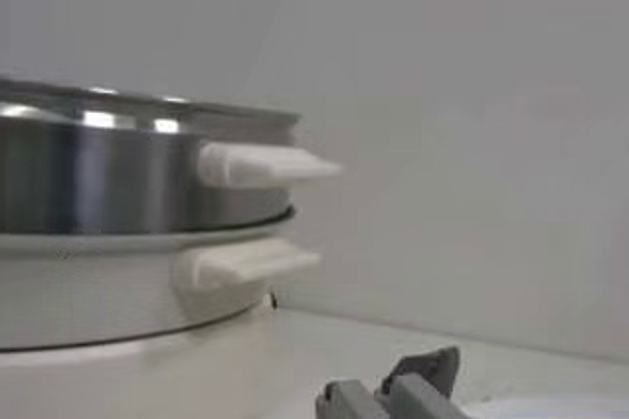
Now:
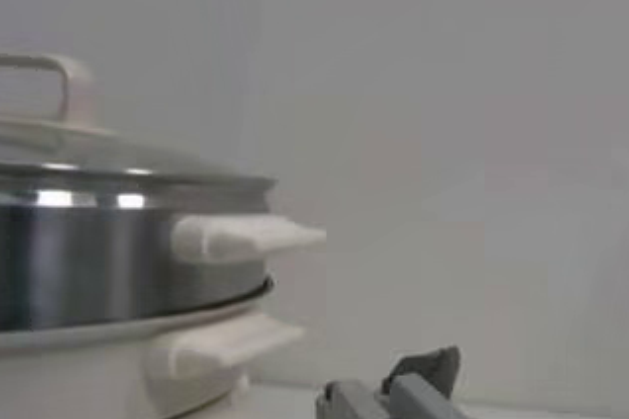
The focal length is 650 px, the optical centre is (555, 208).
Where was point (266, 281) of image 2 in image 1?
[288, 209]
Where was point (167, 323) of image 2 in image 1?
[192, 239]
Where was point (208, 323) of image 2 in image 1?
[231, 242]
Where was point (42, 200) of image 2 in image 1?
[87, 120]
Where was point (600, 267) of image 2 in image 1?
[613, 221]
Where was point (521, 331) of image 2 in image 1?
[533, 278]
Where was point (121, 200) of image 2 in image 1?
[158, 125]
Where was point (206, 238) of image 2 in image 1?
[228, 164]
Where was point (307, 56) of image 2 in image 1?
[342, 2]
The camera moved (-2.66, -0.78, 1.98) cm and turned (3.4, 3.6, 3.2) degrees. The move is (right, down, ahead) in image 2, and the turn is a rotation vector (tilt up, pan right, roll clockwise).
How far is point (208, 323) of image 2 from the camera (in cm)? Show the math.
Match in image 1: (231, 242)
Lens distortion: small
With the camera's turn undone = (231, 242) rotated by (-3.4, -3.6, -3.2) degrees = (180, 303)
Disparity in x = 180 − 208 = -28 px
Pixels from centre = 180 − 555 = -375 px
Depth = (focal length × move right − pixels from centre × move ahead) / disparity = (650 × (-2.66) − (-375) × 1.98) / (-28) = (-1729 − (-742.5)) / (-28) = -986.5 / (-28) = 35.2 cm
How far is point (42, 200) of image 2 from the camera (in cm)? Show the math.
Match in image 1: (87, 120)
Lens distortion: too large to triangulate
Depth ≈ 28.8 cm
